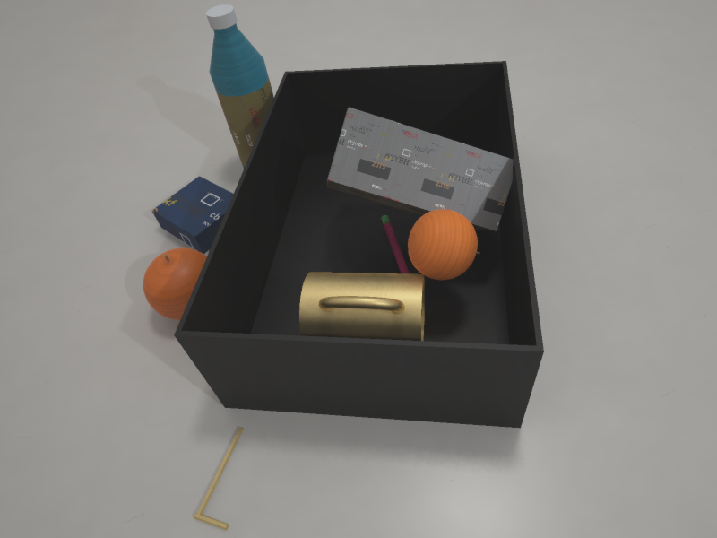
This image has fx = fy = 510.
### From this vantage point, how far off is the point at column 533, row 324, in inches?
About 13.6 inches.

### From this vantage point, how far off is the box at column 194, row 212, in inches?
About 23.6 inches.

### From this vantage point, how far off is the point at column 710, row 142, in inches?
About 24.5 inches.

### From this vantage point, how far off is the point at column 456, row 266, in inches?
About 16.9 inches.

### From this vantage point, how far off is the mug at column 358, row 318, in inches?
About 17.0 inches.

